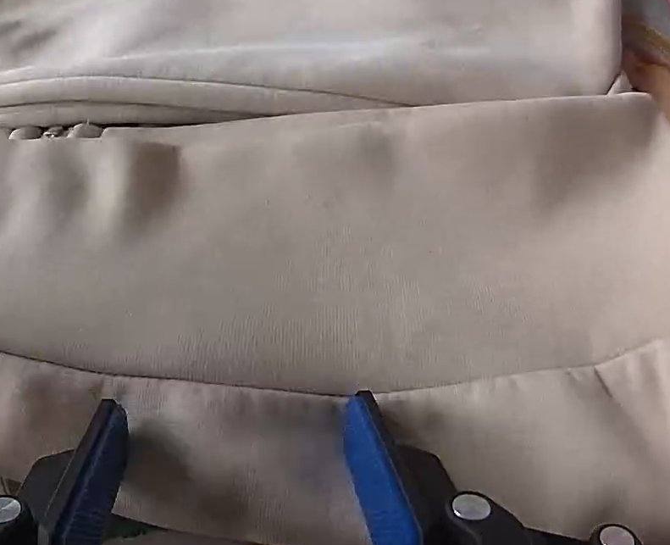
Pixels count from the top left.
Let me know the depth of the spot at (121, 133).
roughly 18.1 centimeters
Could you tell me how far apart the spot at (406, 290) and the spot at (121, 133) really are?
roughly 12.1 centimeters
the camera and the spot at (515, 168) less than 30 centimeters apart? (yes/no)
yes
